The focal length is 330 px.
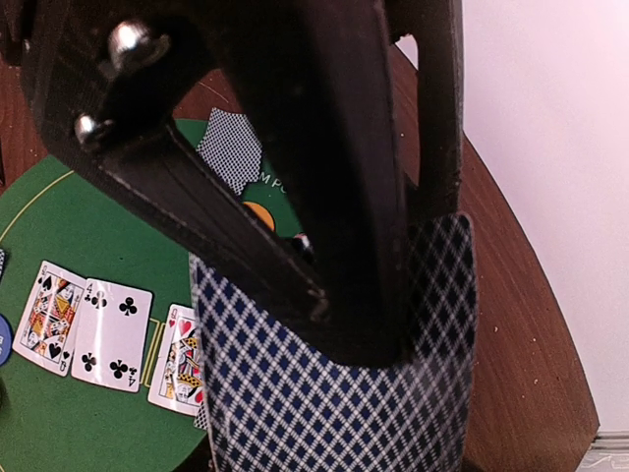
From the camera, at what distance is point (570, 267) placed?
402mm

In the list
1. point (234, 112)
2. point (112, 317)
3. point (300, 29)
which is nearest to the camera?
point (300, 29)

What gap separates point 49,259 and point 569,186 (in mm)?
612

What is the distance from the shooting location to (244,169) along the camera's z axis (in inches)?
12.43

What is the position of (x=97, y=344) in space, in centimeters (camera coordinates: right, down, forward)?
(-17.9, 9.0, 21.8)

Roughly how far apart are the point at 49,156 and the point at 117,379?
0.749 ft

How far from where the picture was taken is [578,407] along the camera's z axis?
0.37 meters

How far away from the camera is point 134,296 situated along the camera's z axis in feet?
0.80

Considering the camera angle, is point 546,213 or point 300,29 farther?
point 546,213

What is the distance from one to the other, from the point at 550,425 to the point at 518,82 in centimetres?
49.5

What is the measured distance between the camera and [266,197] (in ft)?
1.05

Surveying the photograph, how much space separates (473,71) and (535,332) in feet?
1.30

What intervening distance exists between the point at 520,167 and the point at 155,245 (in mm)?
483

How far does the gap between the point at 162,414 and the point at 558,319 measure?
53.7 centimetres

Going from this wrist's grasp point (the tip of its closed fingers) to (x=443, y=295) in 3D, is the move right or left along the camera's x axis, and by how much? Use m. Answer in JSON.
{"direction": "right", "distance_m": 0.021}

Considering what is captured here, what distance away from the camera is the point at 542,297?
41.7 cm

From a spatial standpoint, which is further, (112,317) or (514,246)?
(514,246)

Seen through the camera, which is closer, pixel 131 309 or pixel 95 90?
pixel 95 90

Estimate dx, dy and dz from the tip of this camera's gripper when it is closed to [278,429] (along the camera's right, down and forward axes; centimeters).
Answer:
(-1.0, -1.6, -3.4)

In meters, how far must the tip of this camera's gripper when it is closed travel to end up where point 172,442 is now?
0.20

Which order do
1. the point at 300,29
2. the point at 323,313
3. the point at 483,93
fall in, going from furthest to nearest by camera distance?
the point at 483,93 > the point at 323,313 > the point at 300,29

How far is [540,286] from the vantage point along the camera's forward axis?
0.42 meters

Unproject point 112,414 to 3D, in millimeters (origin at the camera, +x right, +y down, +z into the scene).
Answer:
(-166, 146, 205)

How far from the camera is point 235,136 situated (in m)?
0.33

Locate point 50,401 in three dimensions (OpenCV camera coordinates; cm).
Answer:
(-22.0, 13.8, 18.7)

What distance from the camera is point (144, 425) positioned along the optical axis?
21.1cm

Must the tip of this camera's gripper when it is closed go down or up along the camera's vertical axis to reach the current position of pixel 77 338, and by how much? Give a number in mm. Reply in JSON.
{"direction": "down", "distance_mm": 32}
